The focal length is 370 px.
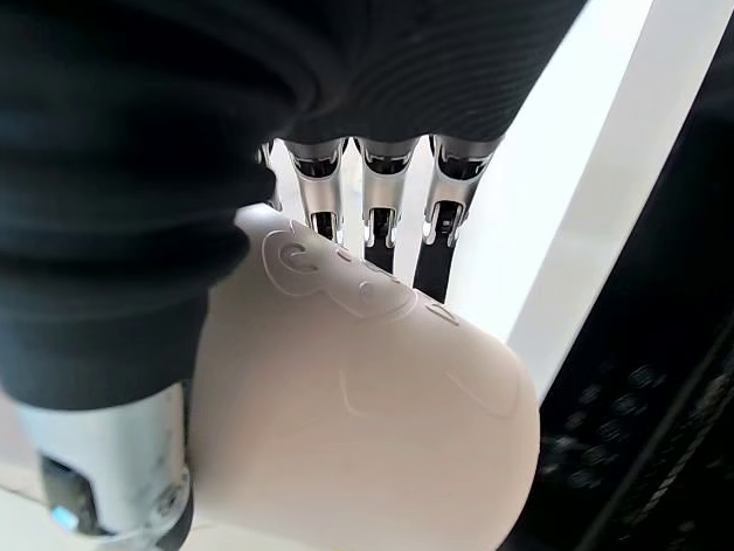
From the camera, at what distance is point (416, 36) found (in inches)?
2.52

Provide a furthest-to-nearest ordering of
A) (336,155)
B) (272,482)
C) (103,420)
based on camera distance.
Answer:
(336,155), (272,482), (103,420)

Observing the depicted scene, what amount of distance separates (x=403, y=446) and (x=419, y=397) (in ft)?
0.049

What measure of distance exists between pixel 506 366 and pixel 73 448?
0.368ft

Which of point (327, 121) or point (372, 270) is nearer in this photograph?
point (327, 121)

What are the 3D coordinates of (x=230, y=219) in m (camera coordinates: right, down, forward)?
(-0.024, -0.010, 0.064)

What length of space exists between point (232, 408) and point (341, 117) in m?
0.076

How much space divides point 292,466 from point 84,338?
0.061 meters

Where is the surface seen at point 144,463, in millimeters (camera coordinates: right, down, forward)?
(-46, 39, 72)

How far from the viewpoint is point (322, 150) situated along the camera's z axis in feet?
0.422

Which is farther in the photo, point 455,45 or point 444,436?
point 444,436

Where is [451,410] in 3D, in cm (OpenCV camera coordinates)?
(2.5, 4.0, 10.9)

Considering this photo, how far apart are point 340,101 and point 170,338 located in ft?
0.186

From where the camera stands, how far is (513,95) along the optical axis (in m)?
0.080

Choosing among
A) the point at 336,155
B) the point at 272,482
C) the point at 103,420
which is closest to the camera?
the point at 103,420

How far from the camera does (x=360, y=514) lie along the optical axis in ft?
0.336

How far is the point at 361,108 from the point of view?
0.259 ft

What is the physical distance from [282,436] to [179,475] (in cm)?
2.5

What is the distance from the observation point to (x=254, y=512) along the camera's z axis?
0.306ft

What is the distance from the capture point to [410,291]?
113 mm

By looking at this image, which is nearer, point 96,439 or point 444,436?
point 96,439

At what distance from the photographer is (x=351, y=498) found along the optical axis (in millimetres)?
101

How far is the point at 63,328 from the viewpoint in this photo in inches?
2.15
